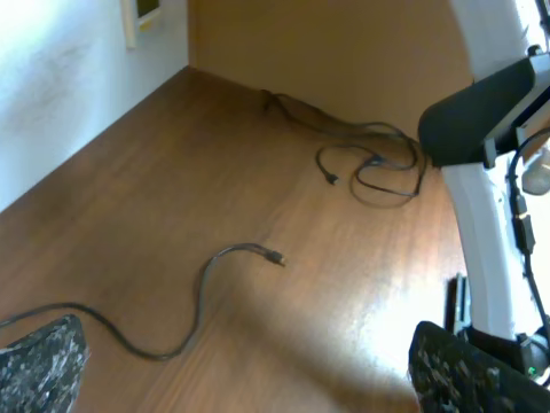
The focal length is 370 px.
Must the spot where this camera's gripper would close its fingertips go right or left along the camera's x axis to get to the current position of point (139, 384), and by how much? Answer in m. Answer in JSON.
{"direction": "left", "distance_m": 0.170}

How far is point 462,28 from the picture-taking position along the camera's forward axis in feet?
1.179

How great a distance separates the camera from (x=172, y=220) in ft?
2.134

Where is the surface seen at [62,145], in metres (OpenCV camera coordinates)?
(-0.404, -0.117, 0.683)

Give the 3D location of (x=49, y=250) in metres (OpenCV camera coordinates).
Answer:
(-0.361, 0.071, 0.574)

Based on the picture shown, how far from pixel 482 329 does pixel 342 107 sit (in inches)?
24.82

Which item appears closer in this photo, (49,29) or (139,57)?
(49,29)

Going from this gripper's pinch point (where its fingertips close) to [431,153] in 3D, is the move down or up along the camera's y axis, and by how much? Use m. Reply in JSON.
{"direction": "up", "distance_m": 0.091}

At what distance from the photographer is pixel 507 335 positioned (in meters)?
0.413

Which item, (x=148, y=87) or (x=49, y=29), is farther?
(x=148, y=87)

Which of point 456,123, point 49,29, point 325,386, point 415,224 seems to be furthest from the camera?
point 415,224

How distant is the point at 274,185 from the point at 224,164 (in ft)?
0.377

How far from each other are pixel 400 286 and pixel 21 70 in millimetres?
696

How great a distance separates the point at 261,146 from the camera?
825 millimetres

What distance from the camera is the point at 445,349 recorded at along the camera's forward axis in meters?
0.083

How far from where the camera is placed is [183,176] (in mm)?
729

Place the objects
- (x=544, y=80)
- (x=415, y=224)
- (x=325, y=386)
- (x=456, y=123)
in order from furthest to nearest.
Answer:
(x=415, y=224) > (x=325, y=386) > (x=456, y=123) > (x=544, y=80)

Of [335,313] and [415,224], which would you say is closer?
[335,313]

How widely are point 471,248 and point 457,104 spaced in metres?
0.159

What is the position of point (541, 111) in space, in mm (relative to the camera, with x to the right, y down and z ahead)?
(261, -93, 377)

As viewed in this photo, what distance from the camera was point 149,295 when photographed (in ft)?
1.810

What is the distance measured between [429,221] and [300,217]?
261 millimetres

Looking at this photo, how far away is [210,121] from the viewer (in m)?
0.858

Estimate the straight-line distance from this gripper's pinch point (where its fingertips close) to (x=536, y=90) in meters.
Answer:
0.344

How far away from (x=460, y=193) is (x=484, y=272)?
0.093 meters

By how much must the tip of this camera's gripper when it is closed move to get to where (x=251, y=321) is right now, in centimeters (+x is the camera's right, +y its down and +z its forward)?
(-2.9, 13.7, 45.6)

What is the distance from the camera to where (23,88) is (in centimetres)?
55.7
